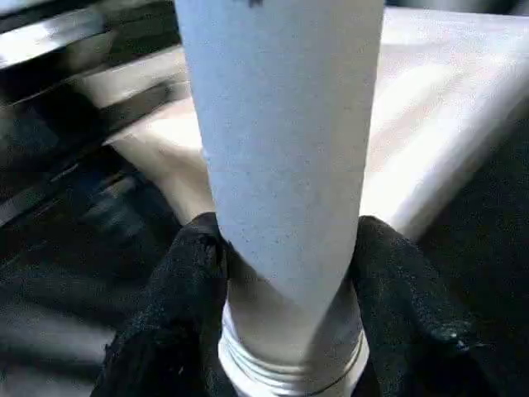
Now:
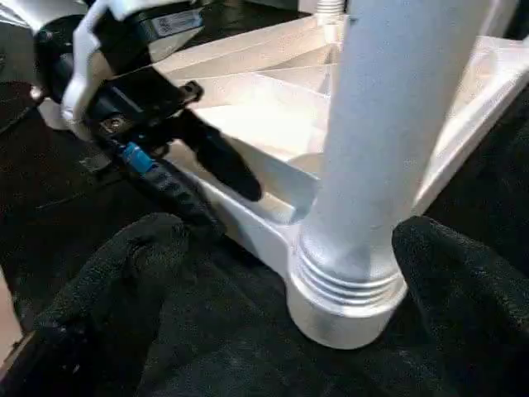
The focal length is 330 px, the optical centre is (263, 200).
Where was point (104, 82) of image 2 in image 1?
moved
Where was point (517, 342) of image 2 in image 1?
on the gripper
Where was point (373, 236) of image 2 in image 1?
moved
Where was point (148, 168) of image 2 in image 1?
moved
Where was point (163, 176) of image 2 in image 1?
moved
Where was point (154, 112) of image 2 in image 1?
moved
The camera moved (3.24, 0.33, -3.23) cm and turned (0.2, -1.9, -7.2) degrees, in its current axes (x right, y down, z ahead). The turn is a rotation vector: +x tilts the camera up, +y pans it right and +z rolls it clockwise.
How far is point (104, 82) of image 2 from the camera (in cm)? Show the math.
Match in image 1: it moved, so can't triangulate
Depth by eye ≈ 20.1 cm
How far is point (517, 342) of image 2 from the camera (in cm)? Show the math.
Match in image 1: it moves with the camera, so can't triangulate
Depth by eye ≈ 5.9 cm
